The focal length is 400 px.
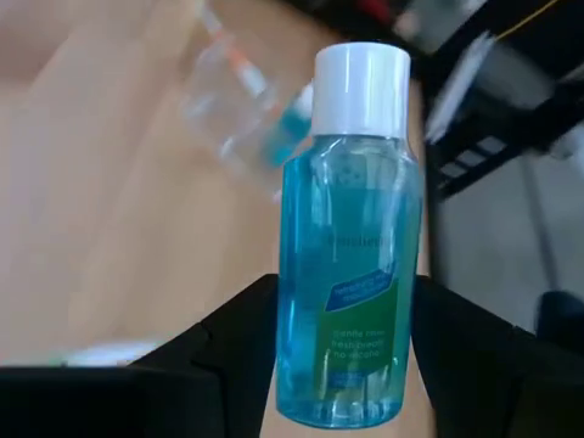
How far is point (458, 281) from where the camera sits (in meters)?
0.467

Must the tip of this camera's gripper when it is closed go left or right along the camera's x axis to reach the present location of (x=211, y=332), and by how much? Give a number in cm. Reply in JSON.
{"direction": "left", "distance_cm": 2.8}

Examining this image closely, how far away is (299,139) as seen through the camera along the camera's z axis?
0.371 metres

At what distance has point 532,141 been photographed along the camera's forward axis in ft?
2.216

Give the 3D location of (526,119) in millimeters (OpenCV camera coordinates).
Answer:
(404, -171, 662)

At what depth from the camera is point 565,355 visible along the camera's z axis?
6.2 centimetres

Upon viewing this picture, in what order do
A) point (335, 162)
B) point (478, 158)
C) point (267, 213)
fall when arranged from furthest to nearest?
point (478, 158) → point (267, 213) → point (335, 162)

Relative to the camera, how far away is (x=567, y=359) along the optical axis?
60 millimetres

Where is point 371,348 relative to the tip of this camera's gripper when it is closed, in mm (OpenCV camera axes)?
(6, 11, -14)

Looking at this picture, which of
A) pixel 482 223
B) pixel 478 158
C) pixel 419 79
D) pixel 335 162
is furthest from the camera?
pixel 482 223

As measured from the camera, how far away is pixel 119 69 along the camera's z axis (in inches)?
14.76

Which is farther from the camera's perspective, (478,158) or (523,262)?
(523,262)

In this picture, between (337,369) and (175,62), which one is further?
(175,62)

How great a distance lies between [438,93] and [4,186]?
1.838ft

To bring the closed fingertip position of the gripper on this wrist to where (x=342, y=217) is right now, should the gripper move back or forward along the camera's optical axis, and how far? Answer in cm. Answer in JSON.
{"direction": "back", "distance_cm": 1.8}

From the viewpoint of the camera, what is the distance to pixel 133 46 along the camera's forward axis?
0.394m

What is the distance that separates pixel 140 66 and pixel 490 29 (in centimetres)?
45.0

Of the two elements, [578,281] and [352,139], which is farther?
[578,281]

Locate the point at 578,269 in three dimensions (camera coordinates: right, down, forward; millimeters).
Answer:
(1502, 264, 1990)

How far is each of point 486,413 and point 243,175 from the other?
0.340 m

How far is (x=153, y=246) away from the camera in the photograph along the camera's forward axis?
318mm

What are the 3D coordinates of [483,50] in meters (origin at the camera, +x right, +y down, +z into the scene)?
(0.266, -0.234, 0.535)

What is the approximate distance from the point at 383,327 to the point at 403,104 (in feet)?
0.179

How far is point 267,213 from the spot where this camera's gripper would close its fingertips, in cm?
27.5

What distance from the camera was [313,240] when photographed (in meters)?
0.093

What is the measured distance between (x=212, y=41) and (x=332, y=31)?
0.658 ft

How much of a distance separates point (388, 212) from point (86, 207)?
0.924ft
